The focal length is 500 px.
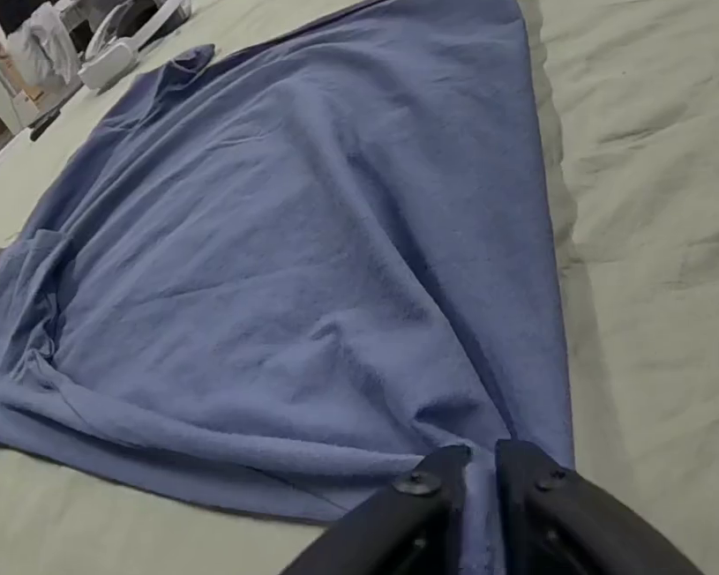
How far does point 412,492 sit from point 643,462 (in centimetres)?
8.2

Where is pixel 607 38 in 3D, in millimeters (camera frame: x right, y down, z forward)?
(145, -152, 251)

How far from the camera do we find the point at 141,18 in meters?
0.964

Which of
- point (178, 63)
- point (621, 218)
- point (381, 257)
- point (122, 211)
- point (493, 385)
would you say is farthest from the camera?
point (178, 63)

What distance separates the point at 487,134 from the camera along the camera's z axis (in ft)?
0.766

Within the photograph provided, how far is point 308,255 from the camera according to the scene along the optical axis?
24.6 centimetres

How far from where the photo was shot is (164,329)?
269 millimetres

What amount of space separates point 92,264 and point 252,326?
0.709ft

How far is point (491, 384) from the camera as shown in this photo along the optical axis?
0.158 m

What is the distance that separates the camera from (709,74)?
0.642 feet

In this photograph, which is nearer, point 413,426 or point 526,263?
point 413,426

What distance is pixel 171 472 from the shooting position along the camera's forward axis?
0.687 feet

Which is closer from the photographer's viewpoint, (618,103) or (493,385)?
(493,385)

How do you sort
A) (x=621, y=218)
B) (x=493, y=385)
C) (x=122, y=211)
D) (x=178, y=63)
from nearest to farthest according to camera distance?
(x=493, y=385)
(x=621, y=218)
(x=122, y=211)
(x=178, y=63)

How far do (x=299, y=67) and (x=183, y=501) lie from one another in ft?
1.148

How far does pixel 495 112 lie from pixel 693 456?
0.626ft

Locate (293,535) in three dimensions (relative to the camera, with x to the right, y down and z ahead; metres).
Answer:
(-0.027, 0.089, 0.169)

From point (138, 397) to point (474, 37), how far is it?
0.295 m

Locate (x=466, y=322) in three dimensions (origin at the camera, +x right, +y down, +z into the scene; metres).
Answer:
(0.038, 0.013, 0.177)

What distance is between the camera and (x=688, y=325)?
0.461 feet

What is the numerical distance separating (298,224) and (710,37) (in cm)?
25.8

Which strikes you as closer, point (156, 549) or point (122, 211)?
point (156, 549)

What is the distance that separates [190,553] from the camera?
0.184 m
